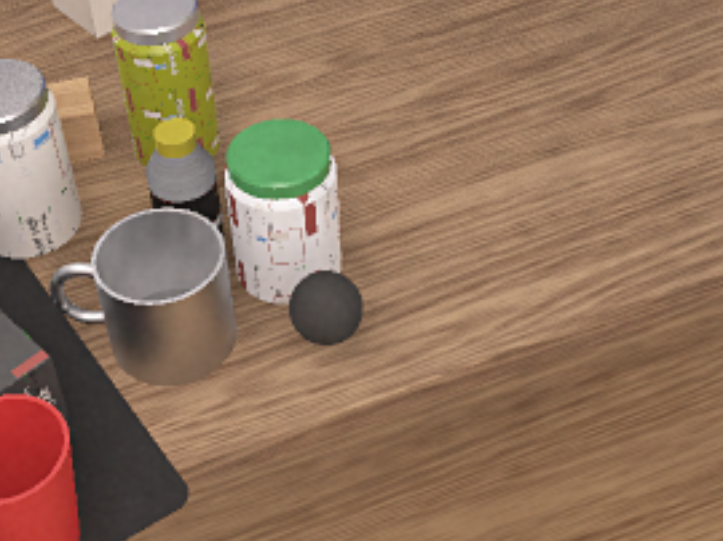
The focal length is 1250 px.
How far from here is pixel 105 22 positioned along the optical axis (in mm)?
1152

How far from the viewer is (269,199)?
839 mm

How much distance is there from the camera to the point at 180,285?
92.3 centimetres

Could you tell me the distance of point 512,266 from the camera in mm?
940

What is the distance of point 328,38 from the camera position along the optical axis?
45.05 inches

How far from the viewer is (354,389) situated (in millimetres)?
863
